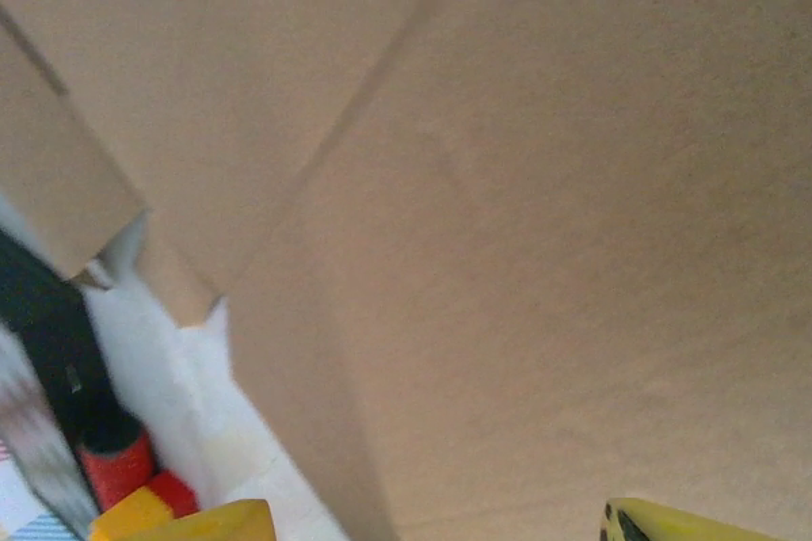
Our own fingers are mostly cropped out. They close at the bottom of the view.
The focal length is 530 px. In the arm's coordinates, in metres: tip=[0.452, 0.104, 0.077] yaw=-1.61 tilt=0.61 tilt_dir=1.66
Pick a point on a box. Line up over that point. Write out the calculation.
Box: at (534, 250)
Where the gripper would land: (567, 366)
Offset right in the image ≈ -0.011 m
Offset up in the image ≈ 0.030 m
Image right, in the arm's axes = (cos(yaw), sin(yaw)) = (cos(-1.61), sin(-1.61)) = (-0.039, -0.999)
Image up, in the arm's axes = (-sin(yaw), cos(yaw)) = (0.999, -0.039)
Move = offset right × image right + offset up × image up = -0.011 × (-0.039, -0.999) + 0.030 × (0.999, -0.039) = (0.030, 0.010) m
New position = tip + move = (0.452, 0.104) + (0.030, 0.010) = (0.482, 0.114) m
Distance to move = √(0.030² + 0.010²) = 0.032 m
Lined up to begin with (within 0.02 m)? 0.032 ≥ 0.02, so no
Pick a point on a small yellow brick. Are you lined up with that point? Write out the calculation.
Small yellow brick: at (140, 513)
Where the gripper would land: (567, 366)
Offset right in the image ≈ -0.266 m
Offset up in the image ≈ -0.210 m
Image right, in the arm's axes = (cos(yaw), sin(yaw)) = (cos(-1.61), sin(-1.61)) = (-0.039, -0.999)
Image up, in the arm's axes = (-sin(yaw), cos(yaw)) = (0.999, -0.039)
Move = offset right × image right + offset up × image up = -0.266 × (-0.039, -0.999) + (-0.210) × (0.999, -0.039) = (-0.199, 0.274) m
New position = tip + move = (0.452, 0.104) + (-0.199, 0.274) = (0.253, 0.378) m
Distance to move = √((-0.199)² + 0.274²) = 0.339 m
Lined up (within 0.02 m)? 0.339 ≥ 0.02, so no
